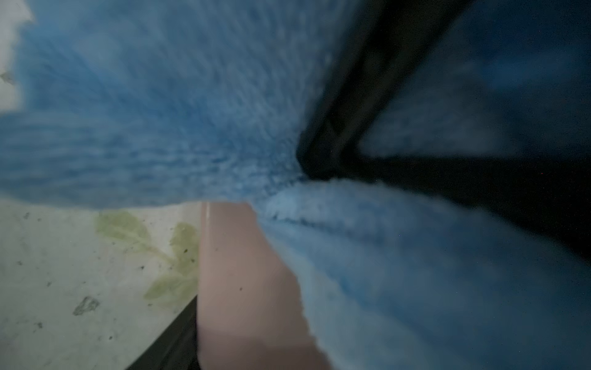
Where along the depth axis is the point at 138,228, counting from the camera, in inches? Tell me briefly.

In camera coordinates, the point at 138,228 has a depth of 3.7 in.

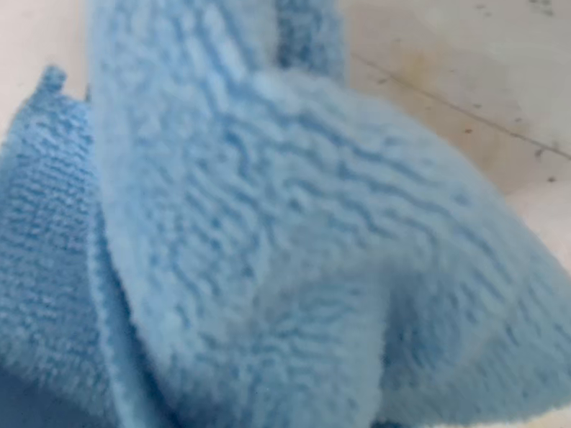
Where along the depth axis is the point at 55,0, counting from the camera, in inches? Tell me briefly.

In camera coordinates, the point at 55,0 has a depth of 5.0 in.

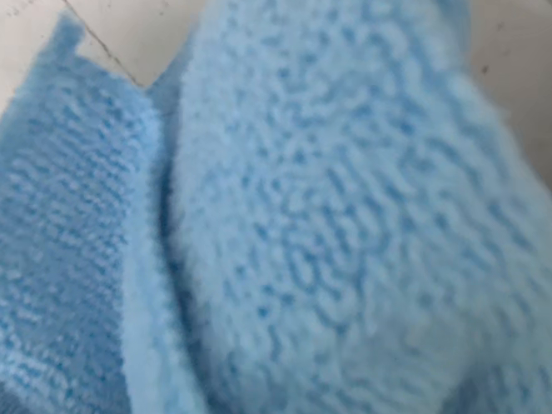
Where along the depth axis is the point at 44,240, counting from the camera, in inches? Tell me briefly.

In camera coordinates, the point at 44,240 has a depth of 3.0 in.

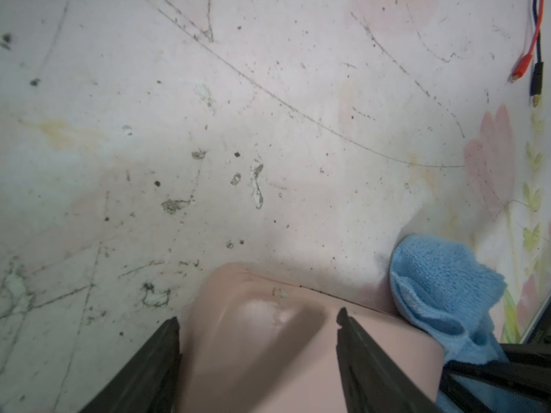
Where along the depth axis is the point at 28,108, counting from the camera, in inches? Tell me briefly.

In camera coordinates, the point at 28,108 has a depth of 2.9 in.

